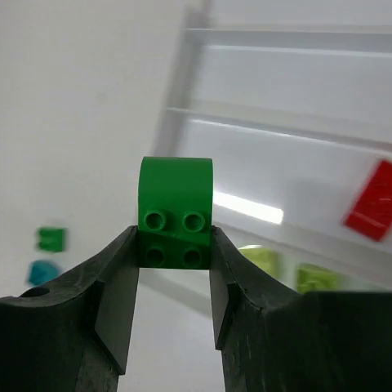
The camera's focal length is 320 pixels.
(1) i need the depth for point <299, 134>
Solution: 29.4 cm.
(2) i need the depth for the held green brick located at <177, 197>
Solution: 13.3 cm.
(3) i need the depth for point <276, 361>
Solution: 4.9 cm.
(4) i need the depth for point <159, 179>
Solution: 13.5 cm.
